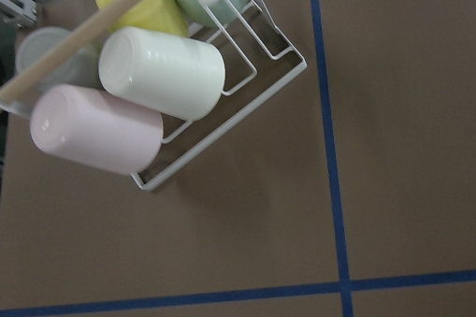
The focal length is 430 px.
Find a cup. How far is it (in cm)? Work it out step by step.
Pixel: (90, 127)
Edges: (86, 164), (107, 93)
Size in the image = sqrt((107 - 86)^2 + (164 - 93)^2) = 74 px
Real size ≈ 5.3 cm
Depth = focal length * real size / size in the image = 430 * 5.3 / 74 = 30.8 cm
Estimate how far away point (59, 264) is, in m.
0.416
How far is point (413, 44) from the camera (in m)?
0.421
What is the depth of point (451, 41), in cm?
41.9
